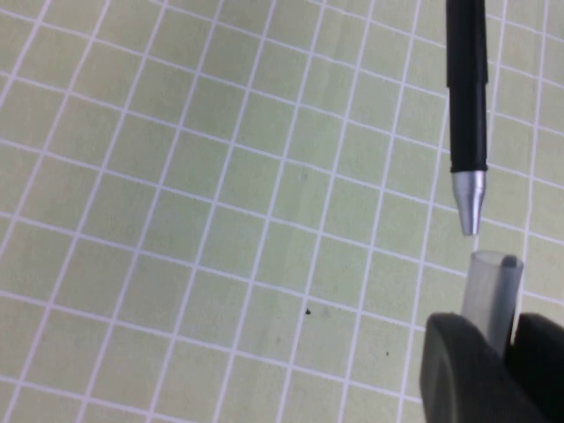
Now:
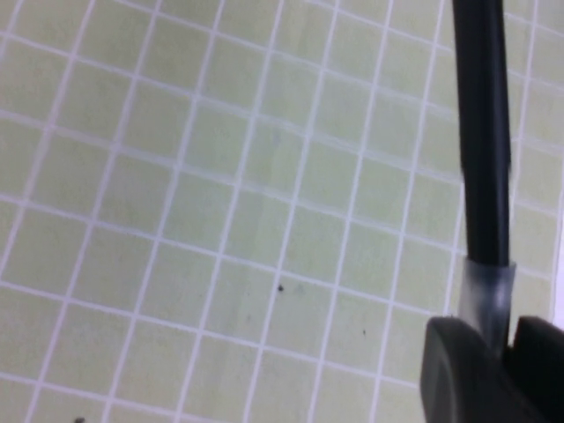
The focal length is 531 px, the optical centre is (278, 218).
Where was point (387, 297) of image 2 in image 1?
[408, 321]
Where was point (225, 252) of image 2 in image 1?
[256, 279]
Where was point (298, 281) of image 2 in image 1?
[324, 306]
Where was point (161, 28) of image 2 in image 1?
[200, 85]
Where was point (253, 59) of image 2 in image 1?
[280, 109]
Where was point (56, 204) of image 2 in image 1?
[107, 236]
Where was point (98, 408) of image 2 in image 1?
[139, 421]
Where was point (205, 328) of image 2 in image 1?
[238, 348]
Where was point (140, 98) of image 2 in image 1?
[181, 144]
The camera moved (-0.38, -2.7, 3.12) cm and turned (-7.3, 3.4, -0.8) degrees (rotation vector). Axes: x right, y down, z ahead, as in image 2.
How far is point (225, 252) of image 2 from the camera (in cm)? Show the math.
Same point in image 1: (256, 279)
Lens distortion: small
Corrected for the turn = (256, 279) rotated by (7.3, -3.4, 0.8) degrees = (224, 211)
Parallax in y = 211 - 252 = -41 px
Pixels from centre = 211 - 218 = -7 px
Depth = (focal length * move down - pixels from centre * move ahead) / parallax = (531 * (-2.7) - (-7) * 3.12) / (-41) = (-1433.7 - (-21.84)) / (-41) = -1411.86 / (-41) = 34.4 cm
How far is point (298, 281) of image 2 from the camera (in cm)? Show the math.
Same point in image 1: (324, 306)
Lens distortion: small
Corrected for the turn = (324, 306) rotated by (7.3, -3.4, 0.8) degrees = (291, 238)
Parallax in y = 238 - 281 = -43 px
Pixels from centre = 238 - 218 = 20 px
Depth = (focal length * move down - pixels from centre * move ahead) / parallax = (531 * (-2.7) - 20 * 3.12) / (-43) = (-1433.7 - 62.4) / (-43) = -1496.1 / (-43) = 34.8 cm
